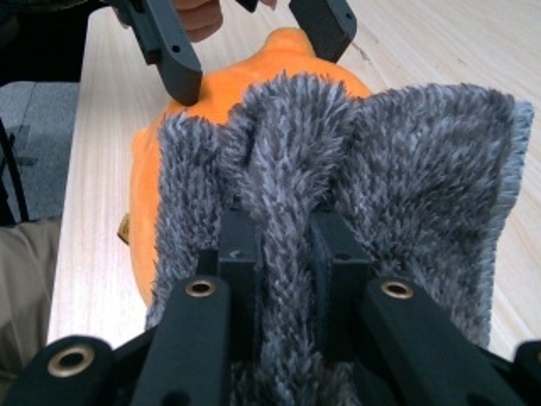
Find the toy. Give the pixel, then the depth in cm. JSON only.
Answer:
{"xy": [220, 90], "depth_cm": 14.5}

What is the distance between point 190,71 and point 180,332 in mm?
97

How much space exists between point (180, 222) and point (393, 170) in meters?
0.052

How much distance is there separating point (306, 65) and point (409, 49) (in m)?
0.263

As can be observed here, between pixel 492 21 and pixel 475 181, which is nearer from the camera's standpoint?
pixel 475 181

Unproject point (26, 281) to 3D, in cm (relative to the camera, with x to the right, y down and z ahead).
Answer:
(-19.6, 6.3, 27.9)

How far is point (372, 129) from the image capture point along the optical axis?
93 mm

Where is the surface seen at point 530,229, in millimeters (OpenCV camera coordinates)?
(150, 15, 226)

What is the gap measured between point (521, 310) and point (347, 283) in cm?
16.6

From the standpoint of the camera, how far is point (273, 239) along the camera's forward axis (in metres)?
0.080

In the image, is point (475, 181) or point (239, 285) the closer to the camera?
point (239, 285)

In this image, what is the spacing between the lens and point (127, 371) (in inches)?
2.43

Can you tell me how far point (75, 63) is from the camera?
46.64 inches

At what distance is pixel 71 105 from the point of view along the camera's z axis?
4.744 feet

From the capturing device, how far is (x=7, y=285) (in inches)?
10.71

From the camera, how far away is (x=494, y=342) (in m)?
0.181

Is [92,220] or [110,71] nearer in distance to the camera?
[92,220]

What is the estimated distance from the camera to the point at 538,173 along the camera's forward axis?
10.11 inches
